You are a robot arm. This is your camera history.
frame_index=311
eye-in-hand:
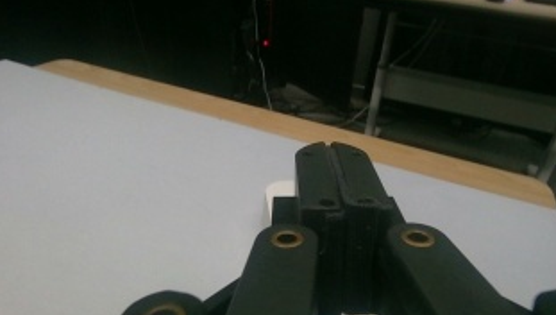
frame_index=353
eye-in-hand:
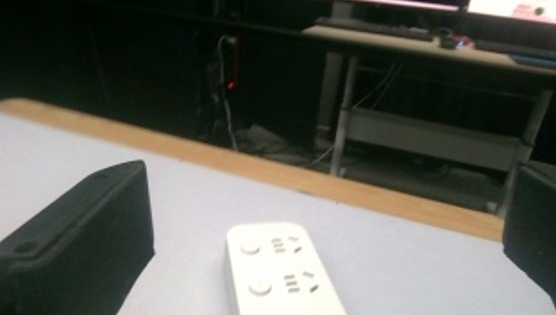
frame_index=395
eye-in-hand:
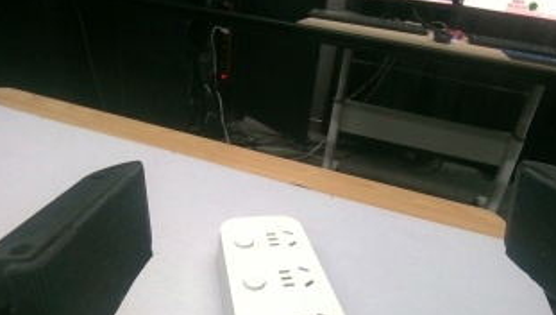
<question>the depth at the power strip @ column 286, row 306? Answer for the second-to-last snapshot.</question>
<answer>~0.25m</answer>
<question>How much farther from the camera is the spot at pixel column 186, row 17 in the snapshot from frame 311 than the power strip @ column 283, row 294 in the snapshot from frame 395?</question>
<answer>1.43m</answer>
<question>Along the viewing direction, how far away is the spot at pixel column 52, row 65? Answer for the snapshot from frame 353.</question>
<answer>~1.40m</answer>
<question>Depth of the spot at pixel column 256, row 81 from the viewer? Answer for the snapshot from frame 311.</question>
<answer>~2.22m</answer>
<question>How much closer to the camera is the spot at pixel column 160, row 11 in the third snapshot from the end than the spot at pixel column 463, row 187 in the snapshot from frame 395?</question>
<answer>0.49m</answer>
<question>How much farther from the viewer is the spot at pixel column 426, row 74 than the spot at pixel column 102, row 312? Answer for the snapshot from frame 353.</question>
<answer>~1.91m</answer>
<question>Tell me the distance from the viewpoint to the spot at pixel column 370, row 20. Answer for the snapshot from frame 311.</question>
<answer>~2.10m</answer>
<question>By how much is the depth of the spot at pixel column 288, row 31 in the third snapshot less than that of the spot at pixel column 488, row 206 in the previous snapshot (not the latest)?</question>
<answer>0.81m</answer>
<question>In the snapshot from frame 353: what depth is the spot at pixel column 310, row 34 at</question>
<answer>~1.20m</answer>
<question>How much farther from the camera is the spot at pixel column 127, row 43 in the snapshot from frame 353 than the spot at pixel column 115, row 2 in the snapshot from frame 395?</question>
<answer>0.32m</answer>
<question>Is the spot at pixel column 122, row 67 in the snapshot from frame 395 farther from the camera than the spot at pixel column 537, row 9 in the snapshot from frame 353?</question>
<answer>yes</answer>
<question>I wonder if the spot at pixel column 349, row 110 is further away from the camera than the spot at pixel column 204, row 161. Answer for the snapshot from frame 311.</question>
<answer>yes</answer>
